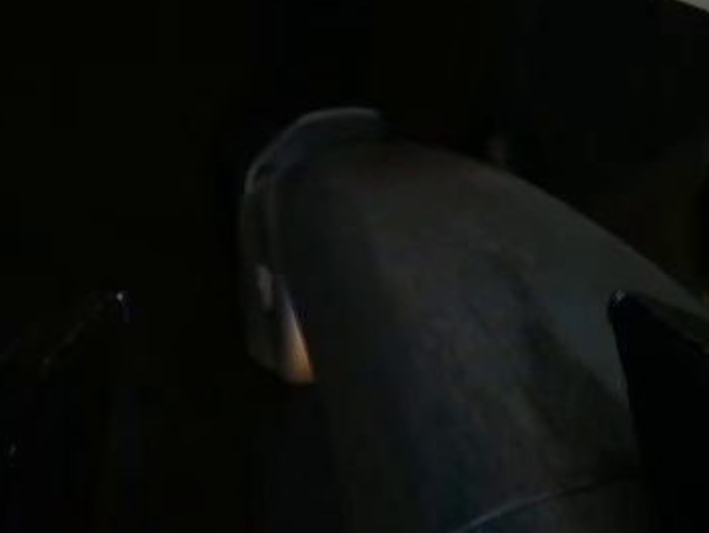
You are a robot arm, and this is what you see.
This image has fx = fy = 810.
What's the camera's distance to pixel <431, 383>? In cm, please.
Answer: 13.7 cm, roughly.
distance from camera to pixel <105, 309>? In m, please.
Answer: That's 0.103 m.
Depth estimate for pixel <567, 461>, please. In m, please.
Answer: Approximately 0.112 m.
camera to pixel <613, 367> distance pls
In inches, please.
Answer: I'd estimate 4.7 in.
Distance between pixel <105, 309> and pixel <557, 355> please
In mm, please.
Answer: approx 67 mm
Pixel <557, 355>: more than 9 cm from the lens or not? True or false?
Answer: True
